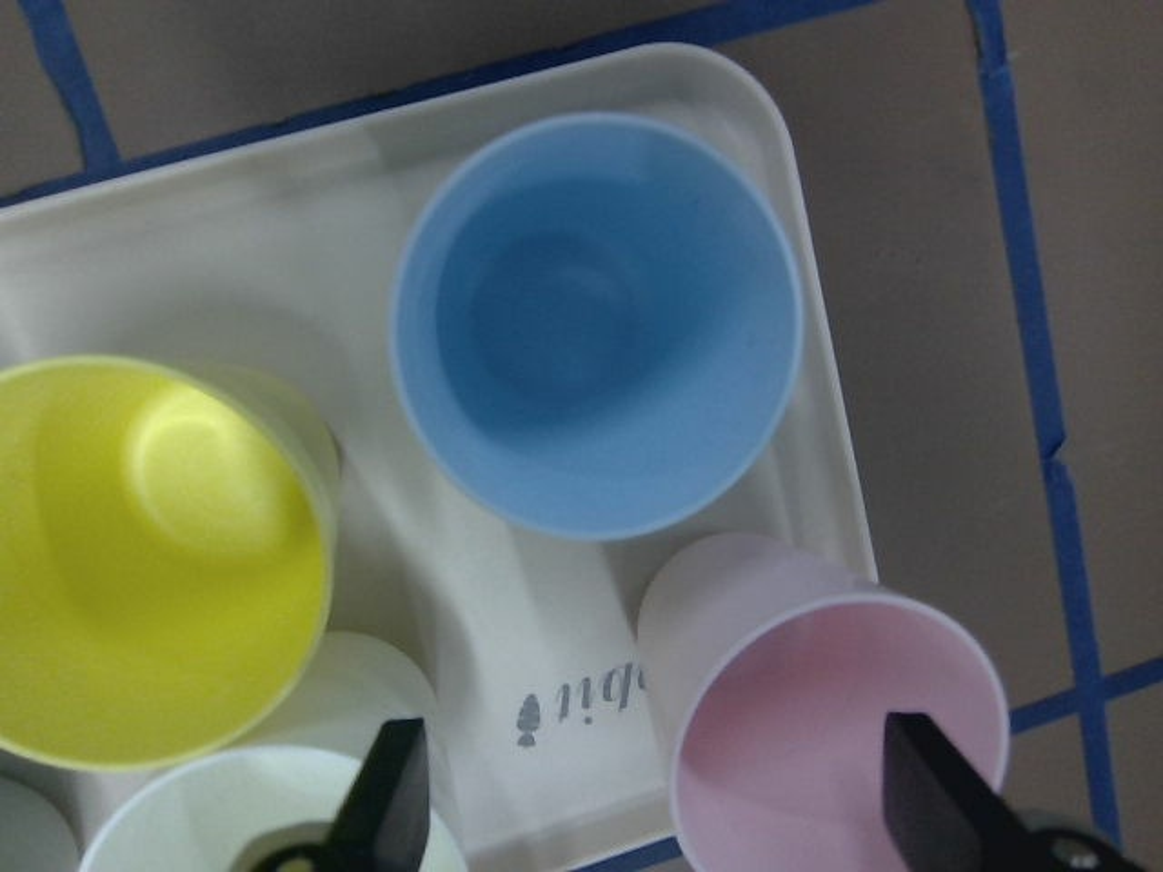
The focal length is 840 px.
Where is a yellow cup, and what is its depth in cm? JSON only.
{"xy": [155, 565], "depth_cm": 21.0}
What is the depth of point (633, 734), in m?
0.26
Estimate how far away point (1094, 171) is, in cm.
25.3
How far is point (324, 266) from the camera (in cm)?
22.0
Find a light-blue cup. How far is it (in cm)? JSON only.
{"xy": [600, 327], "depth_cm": 23.0}
